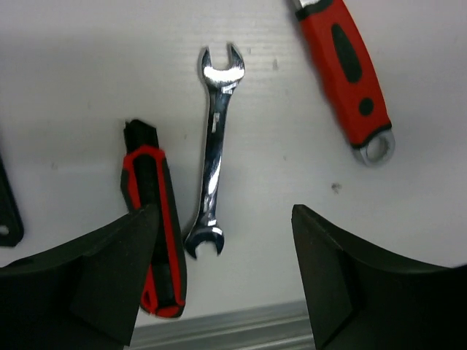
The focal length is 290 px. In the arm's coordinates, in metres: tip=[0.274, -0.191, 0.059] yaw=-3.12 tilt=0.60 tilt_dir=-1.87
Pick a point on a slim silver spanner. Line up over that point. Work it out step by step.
Slim silver spanner: pixel (214, 153)
Spot straight below the gripper: (210, 177)
Offset right in the image ≈ 0.002 m
Offset up in the image ≈ 0.018 m
Image right, in the arm's axes = (cos(yaw), sin(yaw)) = (cos(-3.12), sin(-3.12)) = (-1.000, -0.022)
Image up, in the arm's axes = (-sin(yaw), cos(yaw)) = (0.022, -1.000)
Move = offset right · image right + offset up · image up = 0.002 · (-1.000, -0.022) + 0.018 · (0.022, -1.000) = (-0.002, -0.018) m
New position = tip + move = (0.274, -0.191) + (-0.002, -0.018) = (0.272, -0.209) m
Length of the move = √((-0.002)² + (-0.018)²) = 0.018 m
Lined up already (within 0.02 m)? 0.018 < 0.02, so yes
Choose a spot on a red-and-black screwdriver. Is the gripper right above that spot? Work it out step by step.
Red-and-black screwdriver: pixel (170, 240)
Spot straight below the gripper: (210, 177)
Offset right in the image ≈ -0.032 m
Offset up in the image ≈ -0.040 m
Image right, in the arm's axes = (cos(yaw), sin(yaw)) = (cos(-3.12), sin(-3.12)) = (-1.000, -0.022)
Image up, in the arm's axes = (-sin(yaw), cos(yaw)) = (0.022, -1.000)
Move = offset right · image right + offset up · image up = -0.032 · (-1.000, -0.022) + (-0.040) · (0.022, -1.000) = (0.031, 0.041) m
New position = tip + move = (0.274, -0.191) + (0.031, 0.041) = (0.305, -0.150) m
Length of the move = √(0.031² + 0.041²) = 0.051 m
Lined up (within 0.02 m)? 0.051 ≥ 0.02, so no
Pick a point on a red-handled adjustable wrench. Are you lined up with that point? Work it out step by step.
Red-handled adjustable wrench: pixel (346, 65)
Spot straight below the gripper: (210, 177)
Offset right in the image ≈ 0.090 m
Offset up in the image ≈ 0.074 m
Image right, in the arm's axes = (cos(yaw), sin(yaw)) = (cos(-3.12), sin(-3.12)) = (-1.000, -0.022)
Image up, in the arm's axes = (-sin(yaw), cos(yaw)) = (0.022, -1.000)
Move = offset right · image right + offset up · image up = 0.090 · (-1.000, -0.022) + 0.074 · (0.022, -1.000) = (-0.088, -0.076) m
New position = tip + move = (0.274, -0.191) + (-0.088, -0.076) = (0.186, -0.267) m
Length of the move = √((-0.088)² + (-0.076)²) = 0.116 m
Lined up (within 0.02 m)? 0.116 ≥ 0.02, so no
